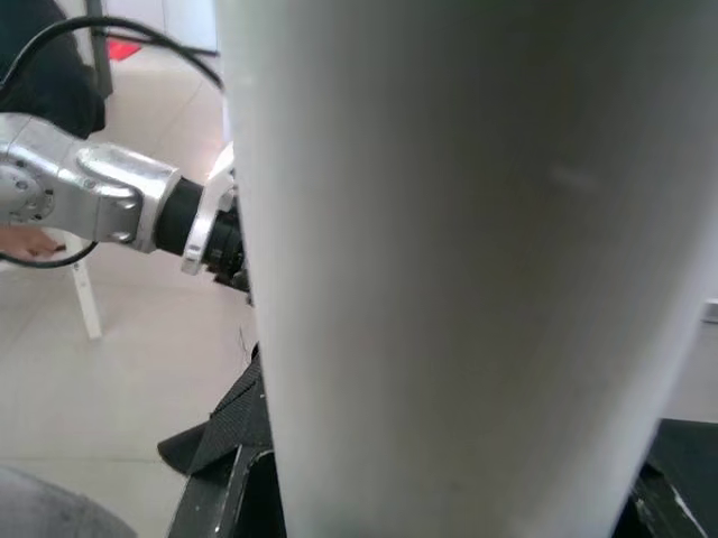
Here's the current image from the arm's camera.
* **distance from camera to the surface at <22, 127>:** 0.278 metres
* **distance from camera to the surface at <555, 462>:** 0.055 metres
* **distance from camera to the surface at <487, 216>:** 0.043 metres
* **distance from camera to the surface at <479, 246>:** 0.044 metres
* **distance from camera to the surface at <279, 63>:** 0.045 metres
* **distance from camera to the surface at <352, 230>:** 0.047 metres
